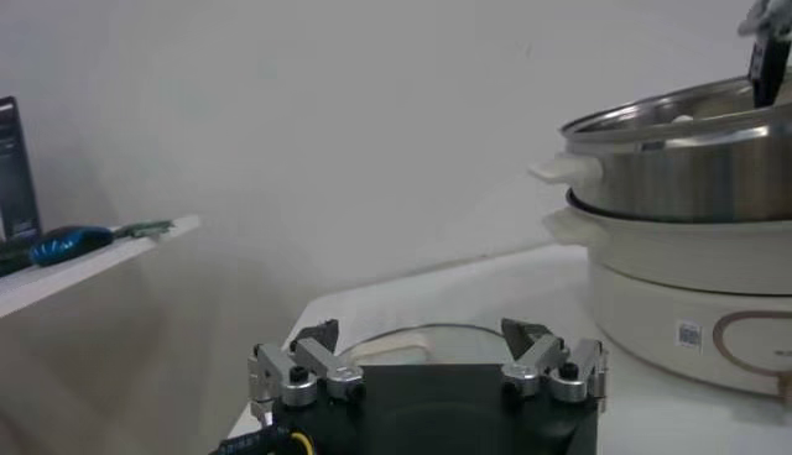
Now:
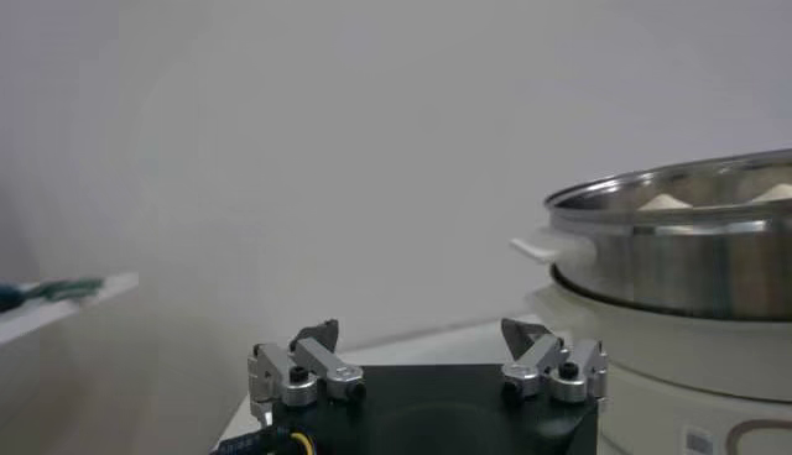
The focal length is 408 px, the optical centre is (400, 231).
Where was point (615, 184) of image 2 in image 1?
[635, 110]
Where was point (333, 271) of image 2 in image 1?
[370, 208]
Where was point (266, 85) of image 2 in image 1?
[297, 32]
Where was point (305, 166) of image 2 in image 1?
[338, 109]
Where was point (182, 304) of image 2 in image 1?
[238, 243]
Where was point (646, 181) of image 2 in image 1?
[666, 105]
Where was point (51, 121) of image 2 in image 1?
[109, 81]
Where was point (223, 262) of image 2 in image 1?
[270, 203]
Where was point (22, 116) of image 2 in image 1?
[85, 78]
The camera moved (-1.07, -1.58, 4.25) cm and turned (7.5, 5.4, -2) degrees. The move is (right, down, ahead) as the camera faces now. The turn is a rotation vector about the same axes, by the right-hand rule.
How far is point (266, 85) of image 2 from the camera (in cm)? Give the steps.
Match in image 1: (297, 32)
Lens distortion: small
With the camera's turn undone = (297, 32) rotated by (-7.5, -5.4, 2) degrees = (268, 86)
Parallax in x = 268 - 266 = 2 px, too small to triangulate
Depth by eye ≈ 63.1 cm
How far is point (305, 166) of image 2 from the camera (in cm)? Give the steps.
Match in image 1: (338, 109)
Lens distortion: small
With the camera's turn undone = (338, 109) rotated by (-7.5, -5.4, 2) degrees = (304, 161)
Parallax in y = 161 - 166 = -5 px, too small to triangulate
Depth by eye ≈ 64.9 cm
